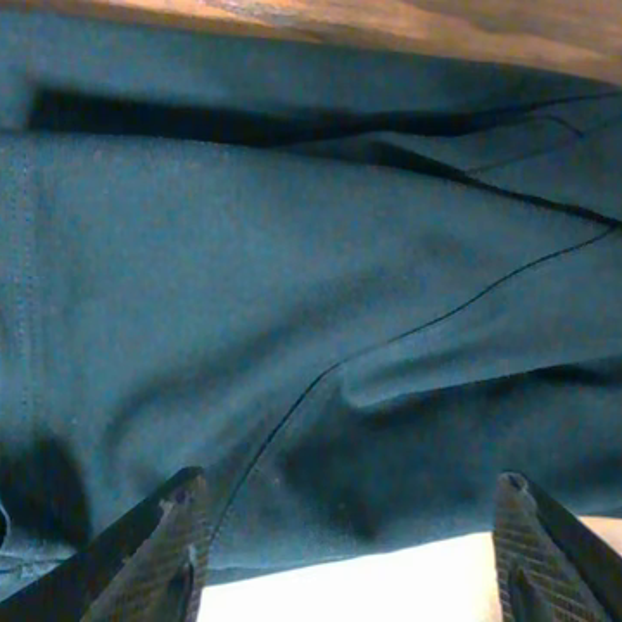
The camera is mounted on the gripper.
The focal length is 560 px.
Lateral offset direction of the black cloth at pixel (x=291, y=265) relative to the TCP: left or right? left
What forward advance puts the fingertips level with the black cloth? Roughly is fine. 8 cm
